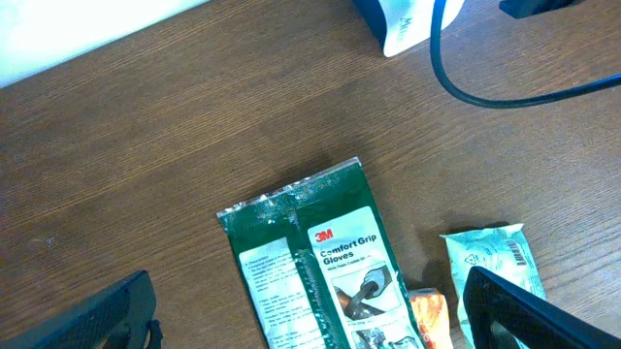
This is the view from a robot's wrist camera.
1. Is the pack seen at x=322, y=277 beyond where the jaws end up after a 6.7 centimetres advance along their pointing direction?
Yes.
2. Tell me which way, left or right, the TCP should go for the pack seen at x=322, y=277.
Right.
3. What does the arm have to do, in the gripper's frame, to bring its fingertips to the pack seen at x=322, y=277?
Right by 1.0 centimetres, down by 12.7 centimetres and forward by 13.5 centimetres.
